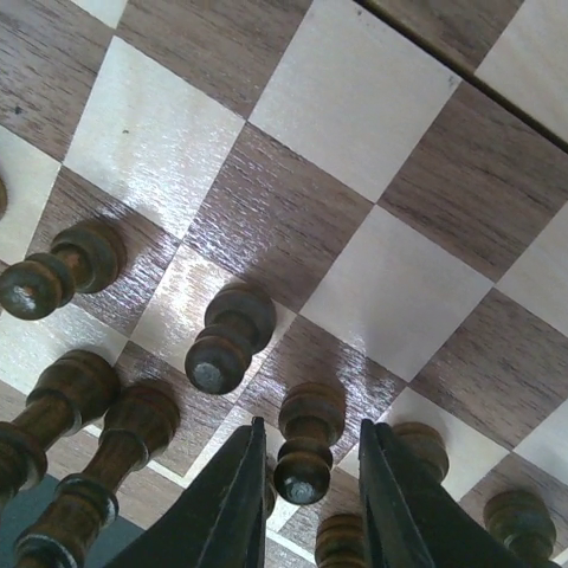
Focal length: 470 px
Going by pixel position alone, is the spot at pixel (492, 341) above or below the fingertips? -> In the frame, the spot at pixel (492, 341) is above the fingertips.
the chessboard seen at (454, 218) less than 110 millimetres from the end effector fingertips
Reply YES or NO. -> YES
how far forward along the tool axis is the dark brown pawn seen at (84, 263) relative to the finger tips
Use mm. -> The fingertips would come level with the dark brown pawn seen at (84, 263) after a forward move of 14 millimetres.
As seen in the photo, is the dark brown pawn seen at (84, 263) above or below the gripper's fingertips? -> The dark brown pawn seen at (84, 263) appears above the gripper's fingertips in the photo.
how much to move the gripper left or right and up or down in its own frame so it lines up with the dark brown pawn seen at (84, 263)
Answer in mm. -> To center the dark brown pawn seen at (84, 263) on the tool axis, the gripper moves 47 millimetres left and 35 millimetres up.
